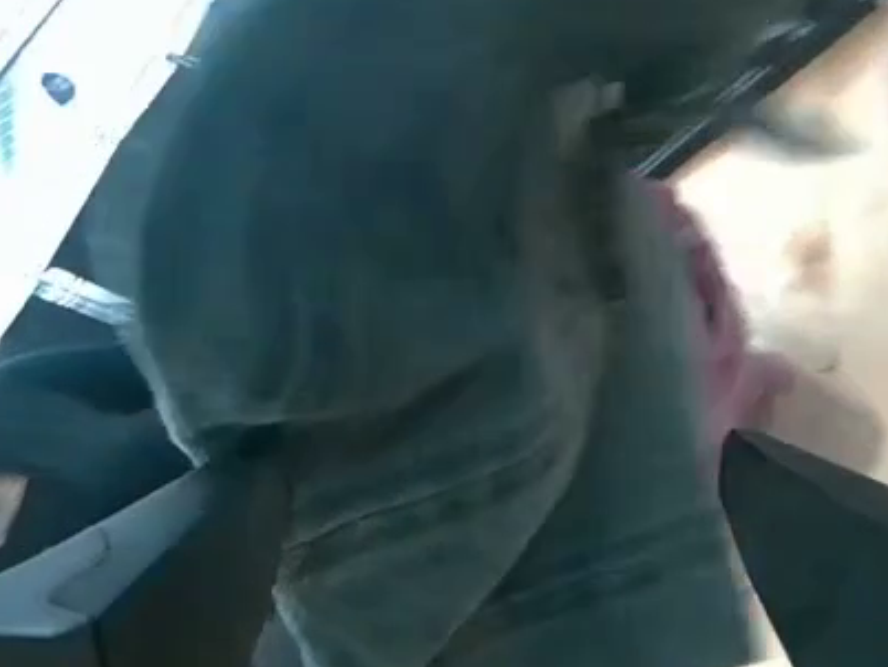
distance from fingertips to the grey cloth located at (387, 255) ... 39 mm
